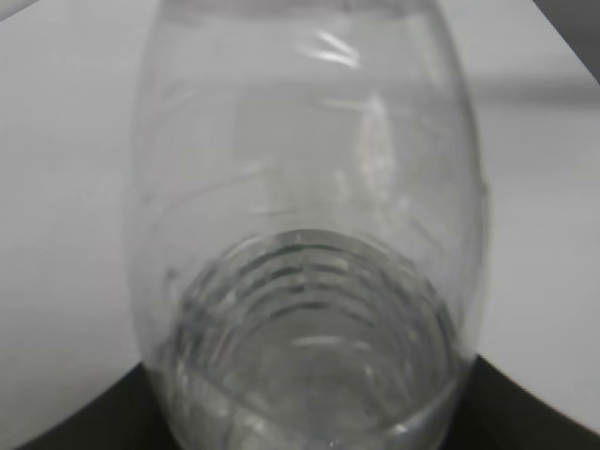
Range to pixel (542, 278) (millimeters)?
192 millimeters

Range to pixel (538, 27) (millimeters)?
412 millimeters

Range to pixel (539, 279) (millimeters)?
192 millimeters

Range to pixel (529, 97) (millimeters)?
315 millimeters

